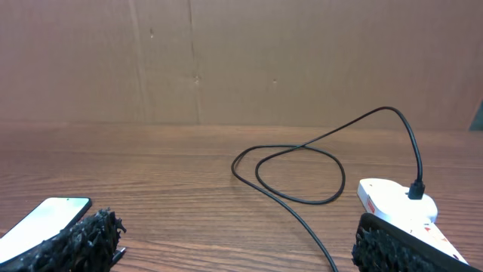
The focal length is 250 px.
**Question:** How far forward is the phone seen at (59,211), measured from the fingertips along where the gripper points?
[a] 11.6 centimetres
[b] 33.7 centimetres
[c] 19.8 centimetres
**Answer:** c

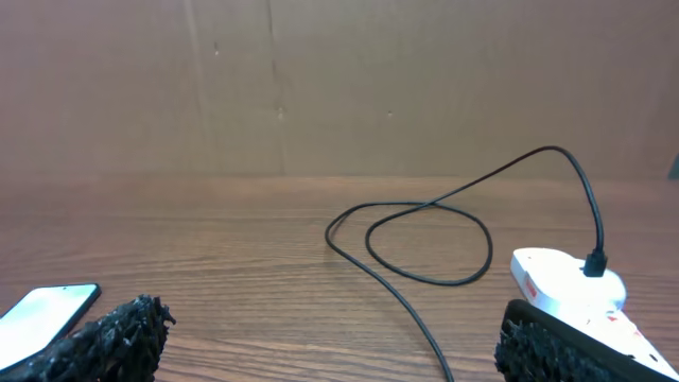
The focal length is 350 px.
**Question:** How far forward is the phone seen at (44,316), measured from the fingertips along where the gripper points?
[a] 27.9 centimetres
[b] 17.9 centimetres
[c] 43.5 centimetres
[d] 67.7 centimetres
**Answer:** b

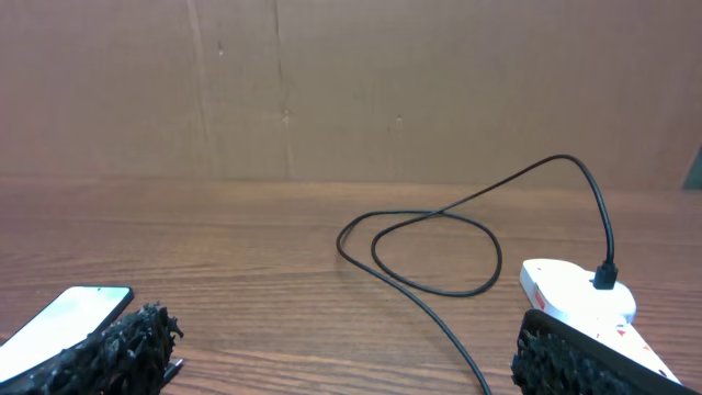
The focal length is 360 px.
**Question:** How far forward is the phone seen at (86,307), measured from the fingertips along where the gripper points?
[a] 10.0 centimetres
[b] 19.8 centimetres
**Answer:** b

